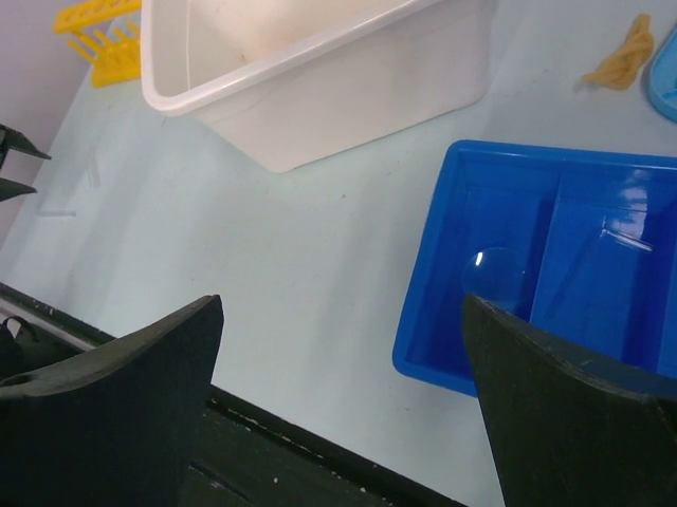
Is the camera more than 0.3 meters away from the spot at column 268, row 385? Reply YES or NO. YES
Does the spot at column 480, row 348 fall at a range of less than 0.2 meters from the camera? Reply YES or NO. YES
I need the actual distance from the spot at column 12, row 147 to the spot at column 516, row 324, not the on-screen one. About 0.610 meters.
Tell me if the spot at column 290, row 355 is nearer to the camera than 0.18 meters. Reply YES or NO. NO
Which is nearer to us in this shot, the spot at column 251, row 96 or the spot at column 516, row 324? The spot at column 516, row 324, by the look of it.
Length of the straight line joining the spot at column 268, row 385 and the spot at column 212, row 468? About 0.104 meters.
